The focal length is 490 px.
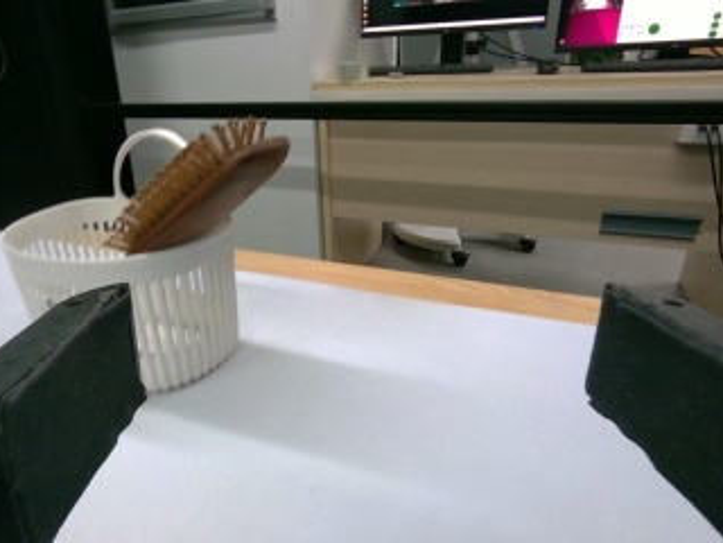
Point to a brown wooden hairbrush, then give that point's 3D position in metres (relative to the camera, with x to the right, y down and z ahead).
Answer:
[199,179], at (-0.087, -0.049, 0.257)

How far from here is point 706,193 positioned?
1.226 metres

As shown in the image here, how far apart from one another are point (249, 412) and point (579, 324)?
25.9cm

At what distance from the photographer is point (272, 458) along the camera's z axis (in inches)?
10.40

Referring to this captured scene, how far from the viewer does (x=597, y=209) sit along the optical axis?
1343mm

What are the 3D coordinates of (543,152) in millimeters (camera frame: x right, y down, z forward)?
(469, -309, 1320)

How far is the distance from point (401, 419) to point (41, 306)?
230 millimetres

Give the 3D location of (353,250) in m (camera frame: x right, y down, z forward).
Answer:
(-0.034, -0.080, 1.850)

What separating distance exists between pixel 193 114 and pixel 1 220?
0.715m

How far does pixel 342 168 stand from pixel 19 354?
1.502 metres

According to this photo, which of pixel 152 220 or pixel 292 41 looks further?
pixel 292 41

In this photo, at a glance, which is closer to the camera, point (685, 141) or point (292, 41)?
point (685, 141)

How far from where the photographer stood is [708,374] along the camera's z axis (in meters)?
0.073

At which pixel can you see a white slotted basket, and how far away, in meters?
(179, 295), 0.294 meters

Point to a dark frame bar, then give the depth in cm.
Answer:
[462, 109], 105.7 cm

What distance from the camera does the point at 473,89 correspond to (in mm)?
1263

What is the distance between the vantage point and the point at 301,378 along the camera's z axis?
0.330m

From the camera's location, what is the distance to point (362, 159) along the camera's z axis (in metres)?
1.497

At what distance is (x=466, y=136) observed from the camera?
1.367m

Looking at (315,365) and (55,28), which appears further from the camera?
(55,28)
